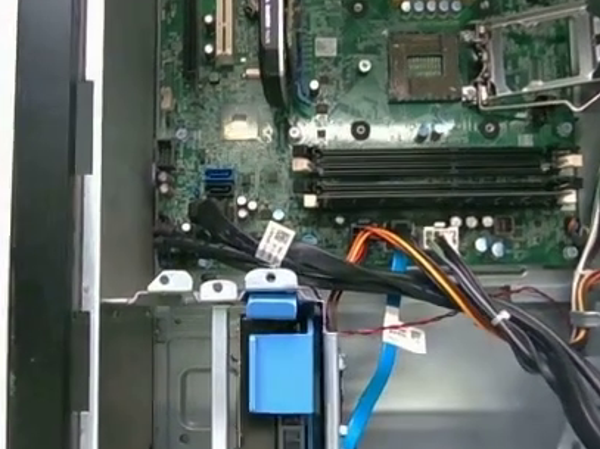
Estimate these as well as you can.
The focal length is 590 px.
### Give me the range from the camera to pixel (297, 417). Report lengths in cm. Reply in plain English.
That's 19.4 cm.

### Give me the range from the camera to pixel (413, 168). Report lengths in cm. Reply in plain English.
That's 33.5 cm.

### Give me the range from the camera to pixel (400, 390). Report lengths in cm. Reply in plain English.
That's 34.3 cm.

### Give me the range from the camera to pixel (151, 217). Report lengths in cm. Reply in plain English.
That's 32.3 cm.

